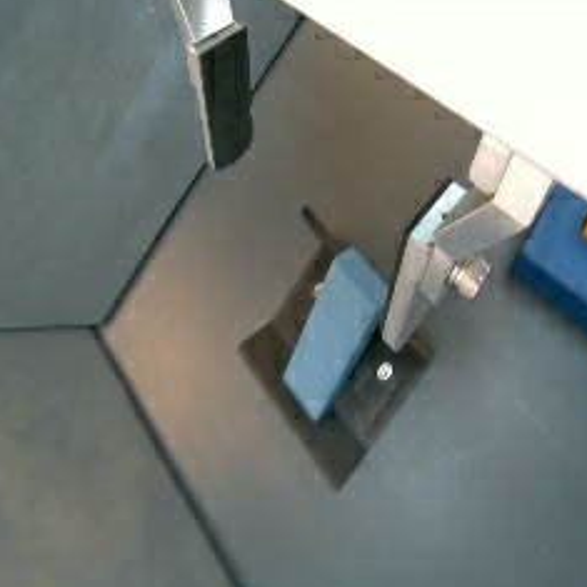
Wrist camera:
the spot at pixel (x=28, y=151) depth (from camera) ... 0.360 m
the spot at pixel (x=196, y=131) depth beyond the spot at pixel (x=211, y=111) ... 0.243 m
lens-to-spot at pixel (x=443, y=465) distance ... 0.306 m
